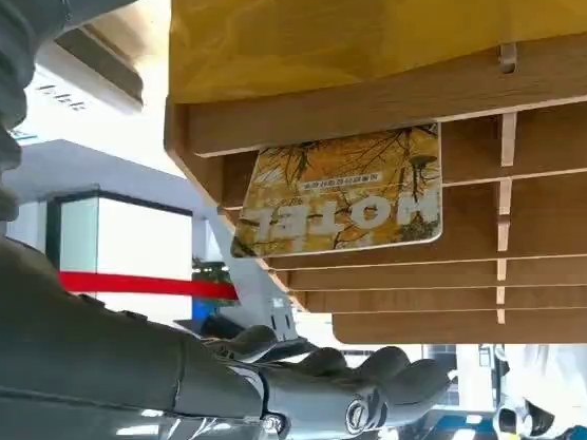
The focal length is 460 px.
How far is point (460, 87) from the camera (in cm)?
11.8
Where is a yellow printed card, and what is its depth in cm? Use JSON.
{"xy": [344, 193], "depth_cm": 11.8}
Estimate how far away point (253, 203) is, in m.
0.13
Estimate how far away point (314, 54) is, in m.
0.13
